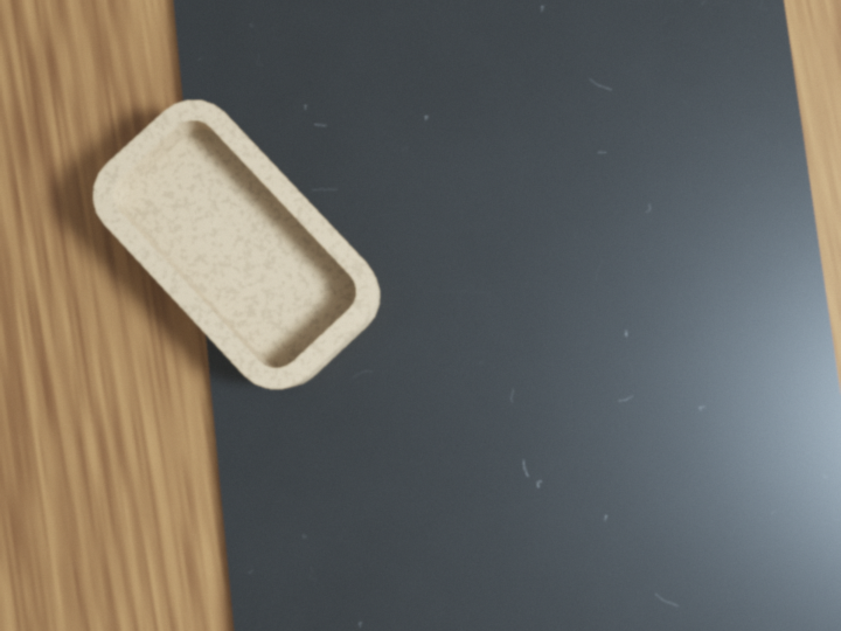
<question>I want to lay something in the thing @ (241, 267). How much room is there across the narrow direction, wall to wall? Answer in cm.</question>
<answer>3.9</answer>
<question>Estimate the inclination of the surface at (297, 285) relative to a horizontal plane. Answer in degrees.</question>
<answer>0</answer>
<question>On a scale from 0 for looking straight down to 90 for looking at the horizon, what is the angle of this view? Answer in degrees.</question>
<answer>3</answer>
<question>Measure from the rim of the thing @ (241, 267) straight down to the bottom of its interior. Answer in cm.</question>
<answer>1.1</answer>
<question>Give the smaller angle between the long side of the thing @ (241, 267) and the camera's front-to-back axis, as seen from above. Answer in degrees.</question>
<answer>43</answer>
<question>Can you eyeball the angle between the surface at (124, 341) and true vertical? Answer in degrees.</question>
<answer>90</answer>
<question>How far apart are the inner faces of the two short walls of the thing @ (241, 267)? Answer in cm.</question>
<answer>8.0</answer>
